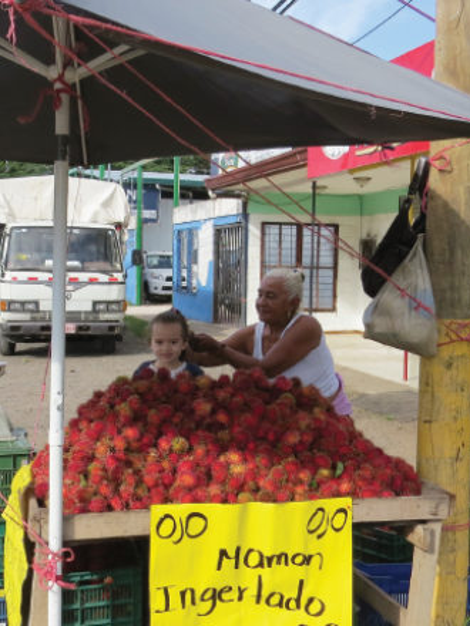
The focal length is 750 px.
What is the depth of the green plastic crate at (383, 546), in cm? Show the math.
Endpoints: (353, 546), (413, 546)
Physical size ≈ 27.4 cm
Size in the image = 413 − 353 = 60 px
Depth = focal length × physical size / size in the image = 750 × 27.4 / 60 = 342.5 cm
